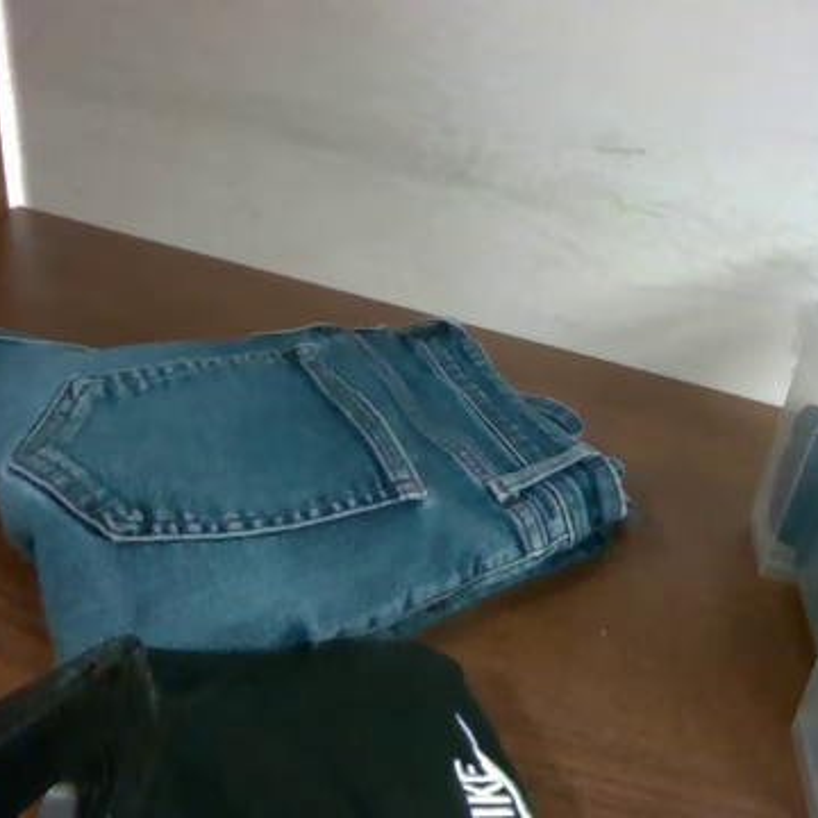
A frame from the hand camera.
To get the jeans at (278, 489) to the white logo, which way does it have to go in the frame: down or up? Down.
right or left: where does the white logo have to go to get to the jeans at (278, 489)? Left.
